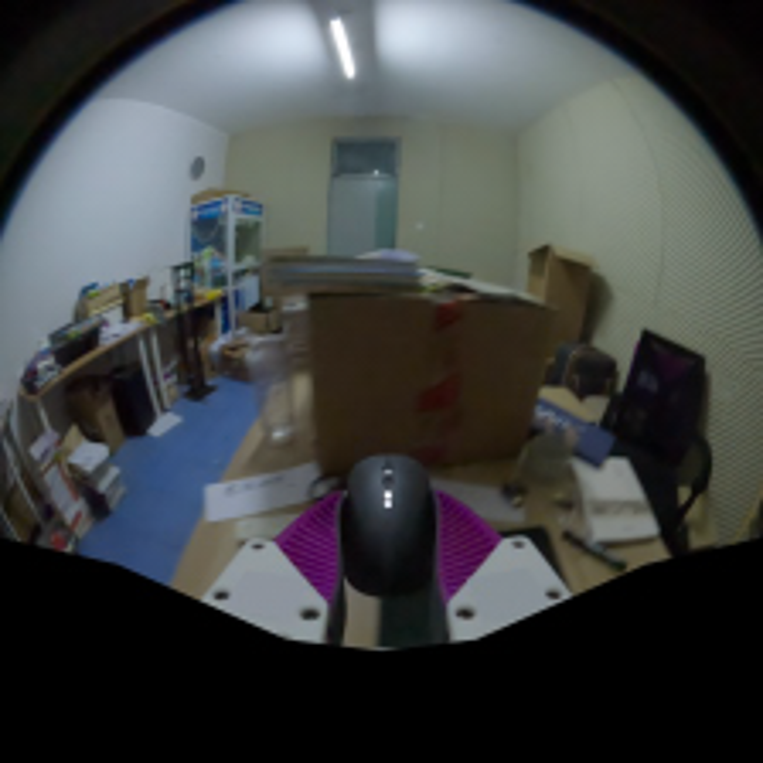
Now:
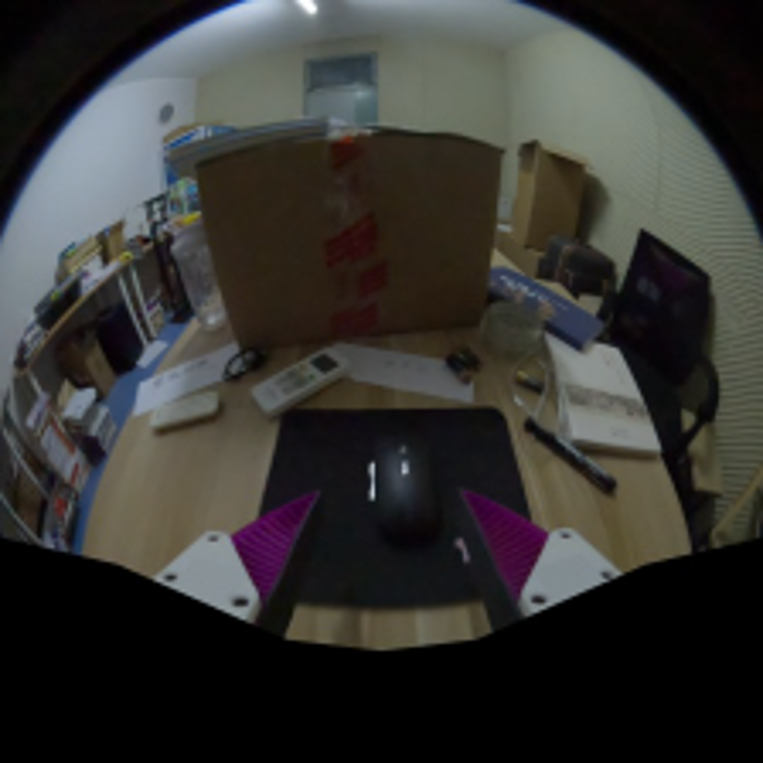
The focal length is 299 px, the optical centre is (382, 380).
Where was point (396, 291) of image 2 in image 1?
[465, 432]
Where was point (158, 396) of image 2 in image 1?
[234, 506]
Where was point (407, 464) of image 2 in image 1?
hidden
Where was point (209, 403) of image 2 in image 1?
hidden
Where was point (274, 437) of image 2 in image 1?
hidden
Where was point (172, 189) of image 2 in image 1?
[196, 256]
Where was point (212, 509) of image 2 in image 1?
hidden
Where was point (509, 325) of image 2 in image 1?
[548, 457]
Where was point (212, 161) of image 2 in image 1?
[325, 296]
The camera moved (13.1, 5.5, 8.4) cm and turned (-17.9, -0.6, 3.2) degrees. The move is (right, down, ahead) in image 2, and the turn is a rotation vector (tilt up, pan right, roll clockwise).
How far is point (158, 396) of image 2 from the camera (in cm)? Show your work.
Same point in image 1: (234, 506)
Lens distortion: too large to triangulate
Depth by eye ≈ 37.6 cm
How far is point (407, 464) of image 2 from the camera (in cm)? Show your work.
Same point in image 1: hidden, so can't triangulate
Depth by eye ≈ 25.4 cm
